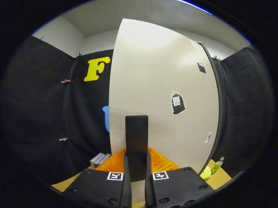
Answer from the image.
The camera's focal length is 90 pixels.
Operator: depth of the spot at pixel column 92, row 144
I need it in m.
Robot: 0.821 metres
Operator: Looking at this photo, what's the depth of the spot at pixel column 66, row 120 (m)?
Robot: 0.786 metres
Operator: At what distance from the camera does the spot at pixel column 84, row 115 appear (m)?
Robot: 0.822 metres
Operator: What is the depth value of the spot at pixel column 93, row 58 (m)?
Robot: 0.852 metres
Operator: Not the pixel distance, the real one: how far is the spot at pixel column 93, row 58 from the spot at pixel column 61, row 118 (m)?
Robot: 0.823 metres
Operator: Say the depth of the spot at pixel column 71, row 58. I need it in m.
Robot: 0.812 metres
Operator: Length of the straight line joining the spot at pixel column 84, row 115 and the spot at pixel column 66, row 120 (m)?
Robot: 0.242 metres
